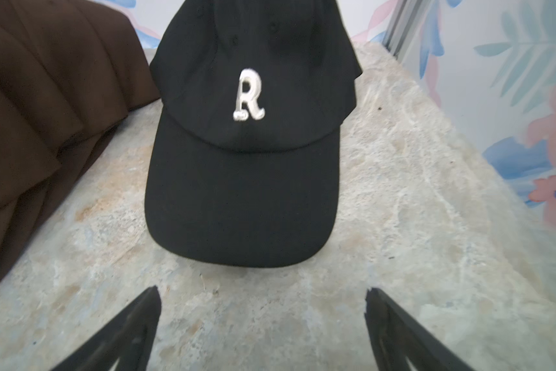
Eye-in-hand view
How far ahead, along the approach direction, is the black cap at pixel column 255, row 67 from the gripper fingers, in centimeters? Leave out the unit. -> 10.9
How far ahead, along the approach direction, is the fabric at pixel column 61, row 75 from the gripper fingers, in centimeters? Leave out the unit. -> 13.4
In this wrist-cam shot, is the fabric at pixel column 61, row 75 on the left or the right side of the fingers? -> left
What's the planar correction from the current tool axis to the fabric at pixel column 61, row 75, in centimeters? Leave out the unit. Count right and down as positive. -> -17.3, -7.8
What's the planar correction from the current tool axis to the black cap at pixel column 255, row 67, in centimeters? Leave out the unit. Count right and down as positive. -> -0.9, -8.4
